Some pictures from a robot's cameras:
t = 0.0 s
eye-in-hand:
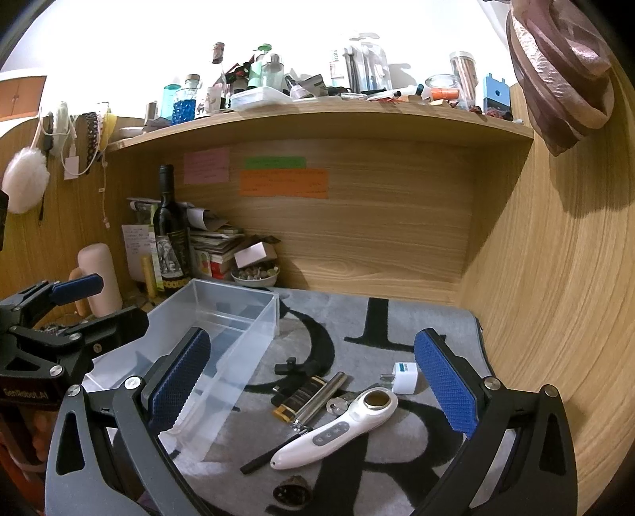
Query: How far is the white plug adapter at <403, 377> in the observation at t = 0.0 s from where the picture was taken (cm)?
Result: 26
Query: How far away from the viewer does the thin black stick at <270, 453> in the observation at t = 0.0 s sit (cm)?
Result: 19
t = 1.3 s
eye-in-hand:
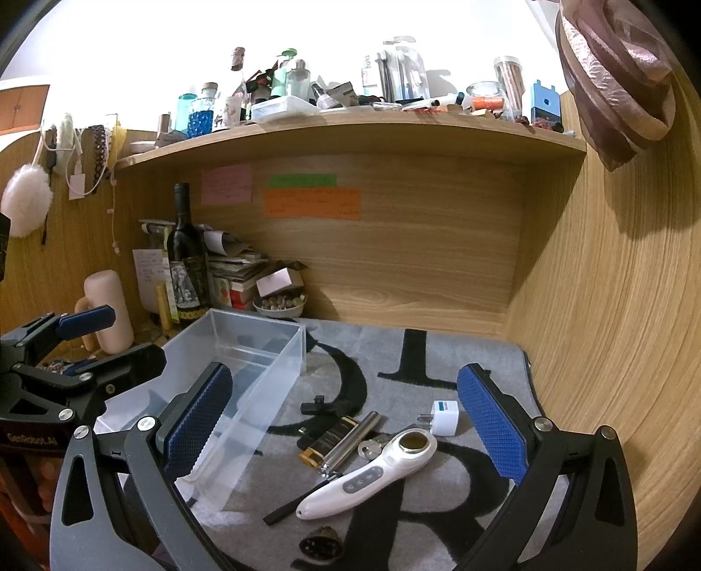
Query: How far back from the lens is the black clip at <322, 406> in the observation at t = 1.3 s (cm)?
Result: 31
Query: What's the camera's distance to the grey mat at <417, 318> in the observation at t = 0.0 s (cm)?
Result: 42
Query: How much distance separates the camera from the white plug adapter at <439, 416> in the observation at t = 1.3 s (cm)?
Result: 26
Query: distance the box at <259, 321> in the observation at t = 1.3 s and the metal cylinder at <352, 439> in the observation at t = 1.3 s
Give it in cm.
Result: 21
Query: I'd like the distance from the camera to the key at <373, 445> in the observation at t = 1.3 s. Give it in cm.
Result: 26
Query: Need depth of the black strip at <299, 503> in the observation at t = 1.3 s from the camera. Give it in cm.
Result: 19
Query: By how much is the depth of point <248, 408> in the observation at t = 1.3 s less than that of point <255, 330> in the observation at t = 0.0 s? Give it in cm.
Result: 7
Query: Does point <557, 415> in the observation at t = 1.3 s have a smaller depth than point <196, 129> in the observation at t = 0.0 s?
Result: Yes.
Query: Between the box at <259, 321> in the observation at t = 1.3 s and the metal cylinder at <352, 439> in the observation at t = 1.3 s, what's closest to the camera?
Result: metal cylinder
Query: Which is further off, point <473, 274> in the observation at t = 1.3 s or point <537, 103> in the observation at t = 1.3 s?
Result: point <473, 274> in the observation at t = 1.3 s
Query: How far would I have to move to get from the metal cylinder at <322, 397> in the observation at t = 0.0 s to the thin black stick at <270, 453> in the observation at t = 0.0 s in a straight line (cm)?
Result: 9
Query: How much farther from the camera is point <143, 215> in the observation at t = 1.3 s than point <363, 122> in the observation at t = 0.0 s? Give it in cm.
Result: 17
